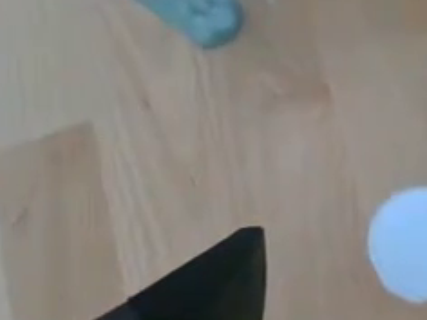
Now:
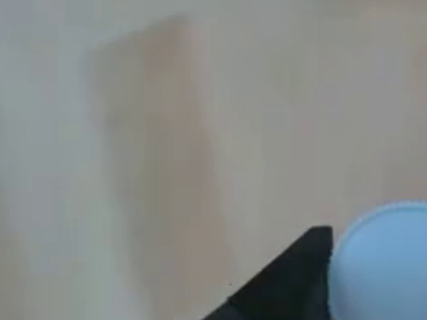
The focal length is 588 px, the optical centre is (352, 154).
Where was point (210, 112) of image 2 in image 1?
[114, 224]
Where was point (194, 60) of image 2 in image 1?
[100, 167]
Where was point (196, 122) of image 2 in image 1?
[99, 233]
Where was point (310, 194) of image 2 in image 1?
hidden
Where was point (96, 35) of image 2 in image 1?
[2, 138]
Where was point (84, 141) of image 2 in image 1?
out of view
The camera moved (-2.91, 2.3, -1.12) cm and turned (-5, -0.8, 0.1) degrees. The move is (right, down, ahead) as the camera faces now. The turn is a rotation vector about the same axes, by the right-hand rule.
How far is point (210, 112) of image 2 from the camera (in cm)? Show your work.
Match in image 1: (114, 224)
Lens distortion: small
With the camera's turn undone = (114, 224) rotated by (5, 0.8, -0.1) degrees = (125, 173)
Parallax in x = 125 - 210 = -85 px
Pixels from centre = 125 - 352 = -227 px
Depth = (focal length × move right - pixels from centre × move ahead) / parallax = (588 × (-2.91) - (-227) × (-1.12)) / (-85) = (-1711.08 - 254.24) / (-85) = -1965.32 / (-85) = 23.1 cm
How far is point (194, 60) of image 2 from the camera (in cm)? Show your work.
Match in image 1: (100, 167)
Lens distortion: small
With the camera's turn undone = (100, 167) rotated by (5, 0.8, -0.1) degrees = (109, 116)
Parallax in x = 109 - 194 = -85 px
Pixels from centre = 109 - 352 = -243 px
Depth = (focal length × move right - pixels from centre × move ahead) / parallax = (588 × (-2.91) - (-243) × (-1.12)) / (-85) = (-1711.08 - 272.16) / (-85) = -1983.24 / (-85) = 23.3 cm
